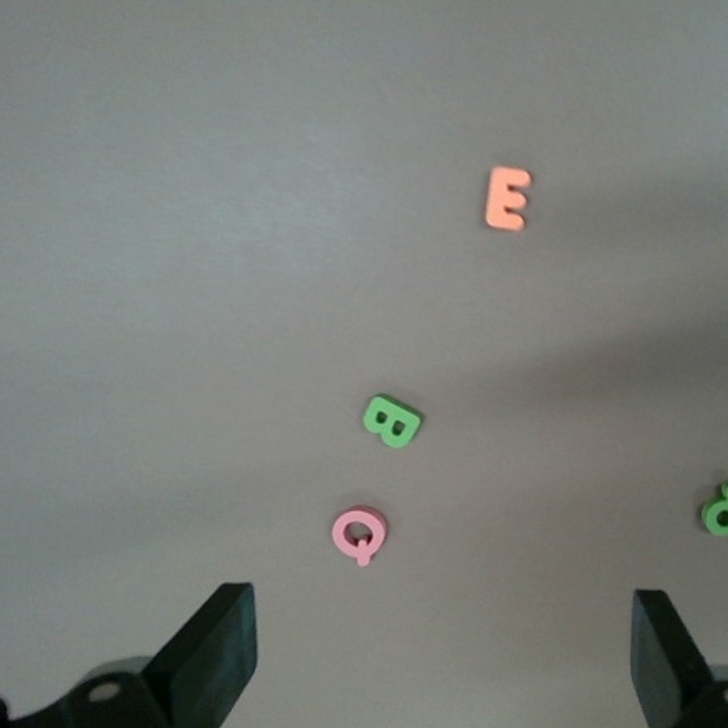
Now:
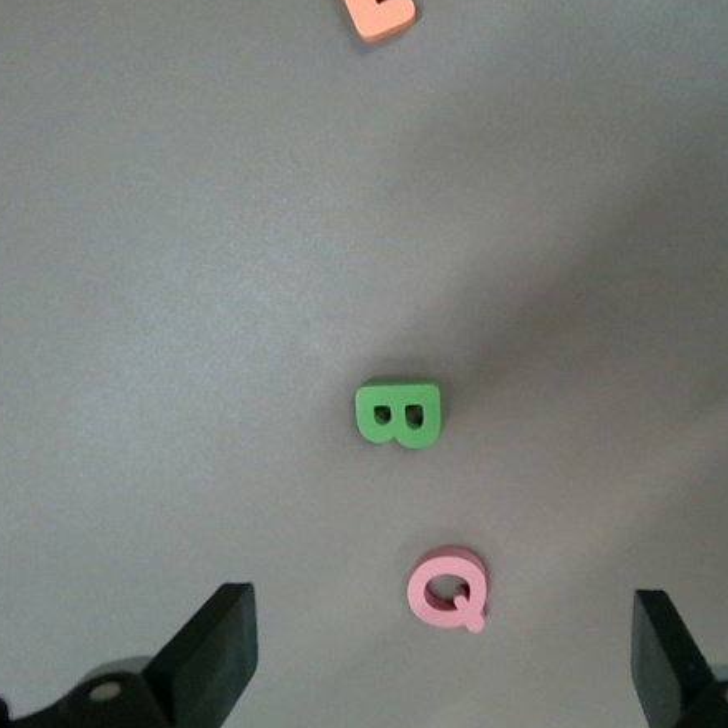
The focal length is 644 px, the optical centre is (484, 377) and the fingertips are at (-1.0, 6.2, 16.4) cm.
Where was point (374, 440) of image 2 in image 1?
[368, 428]
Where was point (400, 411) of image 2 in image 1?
[392, 421]
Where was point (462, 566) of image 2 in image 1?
[374, 524]
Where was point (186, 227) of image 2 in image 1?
[332, 262]
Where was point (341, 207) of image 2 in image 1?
[425, 297]
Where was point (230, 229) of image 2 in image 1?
[356, 275]
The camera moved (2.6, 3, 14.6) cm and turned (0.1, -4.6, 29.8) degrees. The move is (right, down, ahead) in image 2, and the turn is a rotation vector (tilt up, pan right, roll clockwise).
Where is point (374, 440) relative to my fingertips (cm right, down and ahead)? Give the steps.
Same point in image 1: (368, 428)
Lens distortion: small
With the camera's turn undone = (368, 428) rotated by (-0.1, 4.6, -29.8) degrees = (459, 466)
Parallax in x = 459 - 374 = 85 px
Pixels from centre = 459 - 484 = -25 px
Depth = (focal length * move right - pixels from centre * move ahead) / parallax = (644 * 2.6 - (-25) * 14.6) / 85 = (1674.4 - (-365)) / 85 = 2039.4 / 85 = 24.0 cm
Right of the camera = (x - centre x) * depth / focal length = (374 - 484) * 24.0 / 644 = -4.1 cm
Down from the camera = (y - centre y) * depth / focal length = (440 - 377) * 24.0 / 644 = 2.3 cm
Offset = (right, down, depth) - fingertips = (-4.1, 2.3, 24.0) - (-1.0, 6.2, 16.4) = (-3.1, -3.9, 7.6) cm
Between the fingers? no
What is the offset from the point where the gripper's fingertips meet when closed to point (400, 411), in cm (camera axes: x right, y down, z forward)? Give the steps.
Same point in image 1: (392, 421)
Lens distortion: small
With the camera's turn undone = (392, 421) rotated by (-0.1, 4.6, -29.8) degrees = (476, 448)
Parallax in x = 476 - 400 = 76 px
Pixels from centre = 476 - 484 = -8 px
Depth = (focal length * move right - pixels from centre * move ahead) / parallax = (644 * 2.6 - (-8) * 14.6) / 76 = (1674.4 - (-116.8)) / 76 = 1791.2 / 76 = 23.6 cm
Right of the camera = (x - centre x) * depth / focal length = (400 - 484) * 23.6 / 644 = -3.1 cm
Down from the camera = (y - centre y) * depth / focal length = (411 - 377) * 23.6 / 644 = 1.2 cm
Offset = (right, down, depth) - fingertips = (-3.1, 1.2, 23.6) - (-1.0, 6.2, 16.4) = (-2.1, -5.0, 7.2) cm
Between the fingers? no
